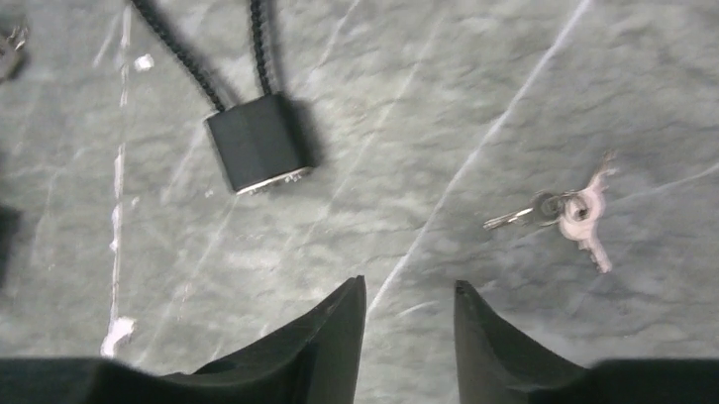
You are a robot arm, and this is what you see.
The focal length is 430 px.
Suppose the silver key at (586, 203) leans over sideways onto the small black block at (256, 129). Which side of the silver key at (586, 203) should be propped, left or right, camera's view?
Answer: left
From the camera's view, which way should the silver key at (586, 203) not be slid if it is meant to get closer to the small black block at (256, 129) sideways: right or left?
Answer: right
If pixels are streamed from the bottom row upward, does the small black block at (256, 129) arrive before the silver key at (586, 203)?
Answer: no
